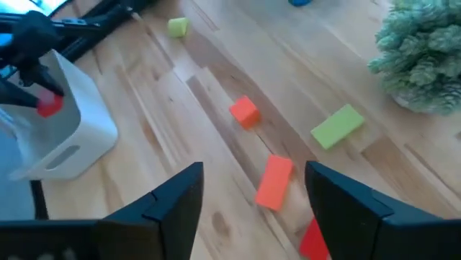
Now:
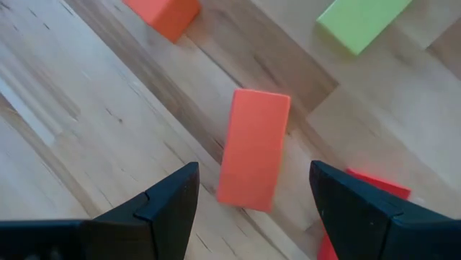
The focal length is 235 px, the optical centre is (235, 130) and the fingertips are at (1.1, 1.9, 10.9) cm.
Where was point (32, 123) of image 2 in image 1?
[167, 154]
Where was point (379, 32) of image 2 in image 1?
[337, 140]
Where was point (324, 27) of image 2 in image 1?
[313, 135]
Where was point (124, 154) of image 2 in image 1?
[209, 177]
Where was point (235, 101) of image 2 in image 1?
[269, 160]
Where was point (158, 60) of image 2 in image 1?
[237, 136]
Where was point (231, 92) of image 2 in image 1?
[268, 155]
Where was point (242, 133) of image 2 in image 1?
[270, 173]
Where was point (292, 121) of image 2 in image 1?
[294, 174]
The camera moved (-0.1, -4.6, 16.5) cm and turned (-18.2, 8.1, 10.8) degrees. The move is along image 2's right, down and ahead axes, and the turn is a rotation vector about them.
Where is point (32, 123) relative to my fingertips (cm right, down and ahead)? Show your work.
In image 1: (167, 154)
Lens distortion: small
Without the rotation = (167, 154) rotated by (18.2, -8.1, -10.8) degrees = (127, 95)
Parallax in x = 127 - 32 = 95 px
Pixels from centre = 127 - 235 = -108 px
Depth = (focal length * move right - pixels from centre * move ahead) / parallax = (235 * (-0.1) - (-108) * 16.5) / 95 = (-23.5 - (-1782)) / 95 = 1758.5 / 95 = 18.5 cm
Right of the camera: about -16.3 cm
Down from the camera: about -0.5 cm
From the fingertips = (right, down, depth) - fingertips = (-16.3, -0.5, 18.5) - (1.1, 1.9, 10.9) = (-17.4, -2.4, 7.6) cm
Is that point where the fingertips would close? no
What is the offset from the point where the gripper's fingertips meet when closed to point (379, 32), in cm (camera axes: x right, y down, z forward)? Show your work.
In image 1: (337, 140)
Lens distortion: small
Without the rotation = (337, 140) rotated by (18.2, -8.1, -10.8) degrees = (296, 49)
Parallax in x = 296 - 379 = -83 px
Pixels from centre = 296 - 235 = 61 px
Depth = (focal length * move right - pixels from centre * move ahead) / parallax = (235 * (-0.1) - 61 * 16.5) / (-83) = (-23.5 - 1006.5) / (-83) = -1030 / (-83) = 12.4 cm
Right of the camera = (x - centre x) * depth / focal length = (379 - 235) * 12.4 / 235 = 7.6 cm
Down from the camera = (y - centre y) * depth / focal length = (32 - 130) * 12.4 / 235 = -5.2 cm
From the fingertips = (right, down, depth) - fingertips = (7.6, -5.2, 12.4) - (1.1, 1.9, 10.9) = (6.5, -7.1, 1.5) cm
Is that point where the fingertips would close? no
